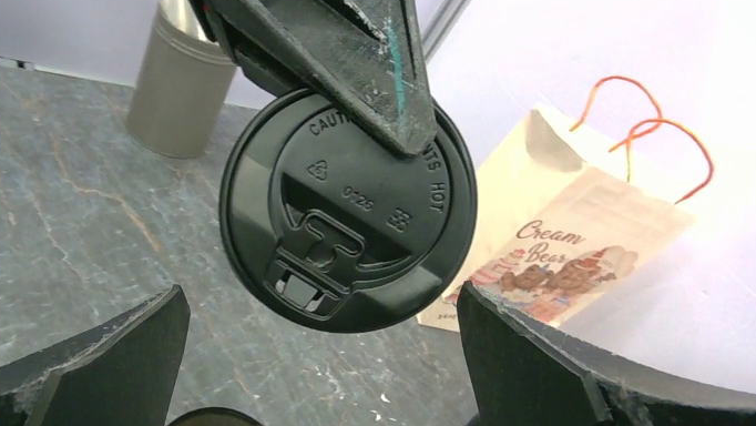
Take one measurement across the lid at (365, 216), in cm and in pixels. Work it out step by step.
True size ≈ 8.4 cm
Opposite edges: (220, 199), (472, 230)
Size in the image = √((472 - 220)² + (230 - 199)²) = 254 px
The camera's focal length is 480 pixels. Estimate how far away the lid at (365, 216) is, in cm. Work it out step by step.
Distance from the camera = focal length × true size / size in the image = 480 × 8.4 / 254 = 15.9 cm
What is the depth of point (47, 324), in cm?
38.1
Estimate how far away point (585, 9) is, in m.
0.697
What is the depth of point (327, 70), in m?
0.144
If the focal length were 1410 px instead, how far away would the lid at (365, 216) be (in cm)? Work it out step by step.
Distance from the camera = focal length × true size / size in the image = 1410 × 8.4 / 254 = 46.6 cm
